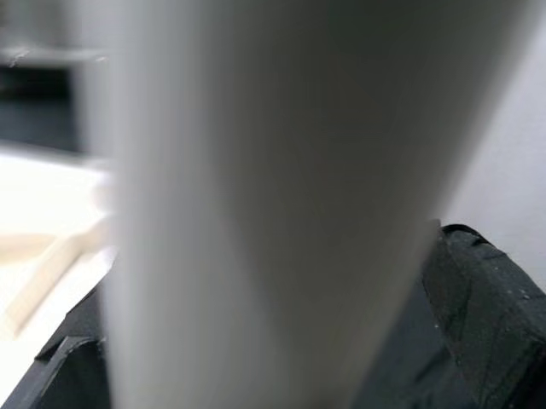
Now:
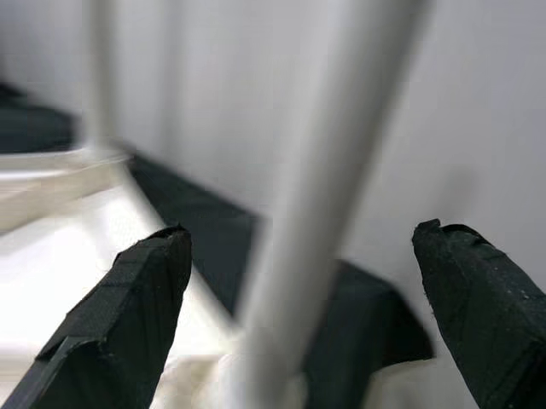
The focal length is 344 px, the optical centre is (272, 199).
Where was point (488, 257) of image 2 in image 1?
on the gripper
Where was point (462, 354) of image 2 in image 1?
on the gripper
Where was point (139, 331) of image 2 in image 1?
on the gripper
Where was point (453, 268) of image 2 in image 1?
on the gripper
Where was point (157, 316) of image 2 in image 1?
on the gripper
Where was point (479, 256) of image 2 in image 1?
on the gripper
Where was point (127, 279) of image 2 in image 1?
on the gripper
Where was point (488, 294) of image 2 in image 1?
on the gripper
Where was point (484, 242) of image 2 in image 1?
on the gripper
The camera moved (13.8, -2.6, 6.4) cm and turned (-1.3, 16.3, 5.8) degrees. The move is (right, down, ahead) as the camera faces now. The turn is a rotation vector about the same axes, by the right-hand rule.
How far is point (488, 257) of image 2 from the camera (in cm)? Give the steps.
Match in image 1: it moves with the camera, so can't triangulate
Depth ~ 7.5 cm
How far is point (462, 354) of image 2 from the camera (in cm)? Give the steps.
Match in image 1: it moves with the camera, so can't triangulate
Depth ~ 7.6 cm
